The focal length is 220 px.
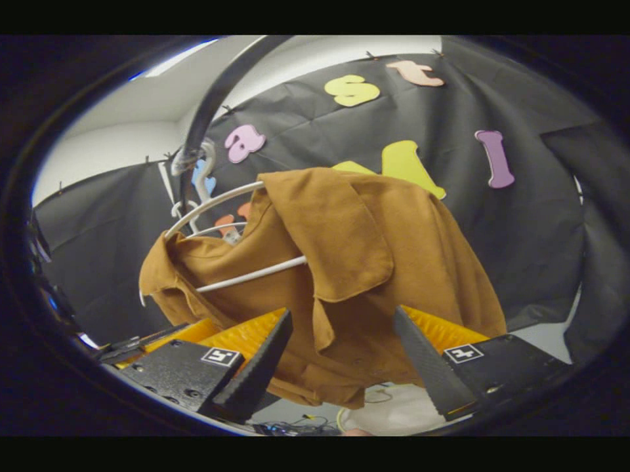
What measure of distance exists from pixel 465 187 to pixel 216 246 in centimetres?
83.8

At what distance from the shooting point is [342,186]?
0.19 meters

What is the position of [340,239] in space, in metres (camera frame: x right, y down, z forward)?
(0.022, 0.003, 0.185)

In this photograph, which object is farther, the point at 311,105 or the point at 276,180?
the point at 311,105

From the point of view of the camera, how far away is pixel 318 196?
18.7cm

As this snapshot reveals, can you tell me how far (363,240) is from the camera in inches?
7.39

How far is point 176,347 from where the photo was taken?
7.6 cm

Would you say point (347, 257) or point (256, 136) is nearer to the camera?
point (347, 257)

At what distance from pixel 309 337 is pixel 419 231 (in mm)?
175

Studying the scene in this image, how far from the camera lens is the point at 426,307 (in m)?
0.17

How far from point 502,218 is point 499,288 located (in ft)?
1.31

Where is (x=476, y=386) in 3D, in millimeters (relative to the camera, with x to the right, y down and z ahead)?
(56, 59, 40)

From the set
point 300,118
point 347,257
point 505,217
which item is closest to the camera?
point 347,257

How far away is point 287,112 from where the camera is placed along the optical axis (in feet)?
2.91

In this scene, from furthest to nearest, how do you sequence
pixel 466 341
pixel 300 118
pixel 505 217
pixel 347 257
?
pixel 300 118, pixel 505 217, pixel 347 257, pixel 466 341

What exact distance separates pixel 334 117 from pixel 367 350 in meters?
0.93

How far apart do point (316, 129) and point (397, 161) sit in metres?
0.39

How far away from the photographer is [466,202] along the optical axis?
0.68 metres

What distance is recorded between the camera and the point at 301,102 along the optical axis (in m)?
0.83

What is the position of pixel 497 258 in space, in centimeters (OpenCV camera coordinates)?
(79.0, 8.7, 68.7)

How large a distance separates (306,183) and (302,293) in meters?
0.13

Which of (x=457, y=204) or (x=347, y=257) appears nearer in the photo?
(x=347, y=257)

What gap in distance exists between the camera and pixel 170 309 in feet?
0.73
